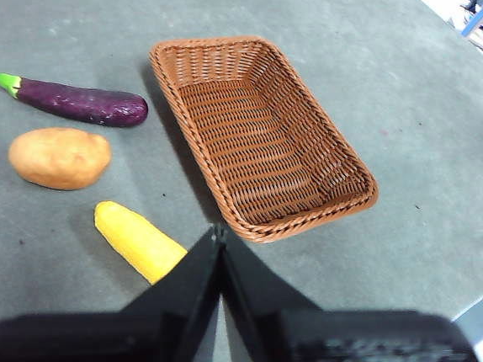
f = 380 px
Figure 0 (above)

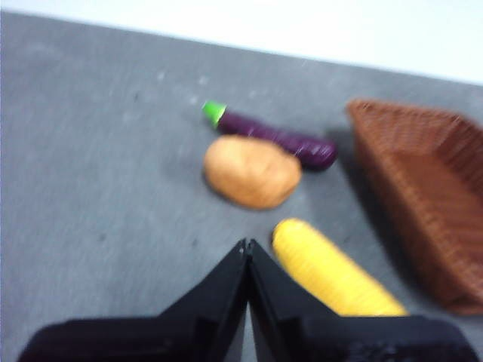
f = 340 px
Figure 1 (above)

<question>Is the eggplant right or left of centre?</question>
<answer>Right.</answer>
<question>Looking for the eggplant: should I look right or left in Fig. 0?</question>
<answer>Left.</answer>
